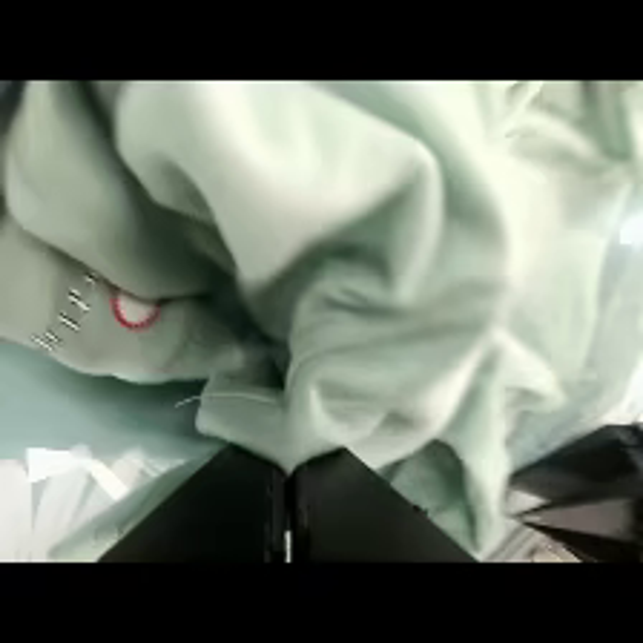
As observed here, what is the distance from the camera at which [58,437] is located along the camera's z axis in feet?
0.632

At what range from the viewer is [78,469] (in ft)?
0.662

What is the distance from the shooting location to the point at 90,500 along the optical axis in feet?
0.686

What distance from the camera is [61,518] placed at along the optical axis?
0.204 meters
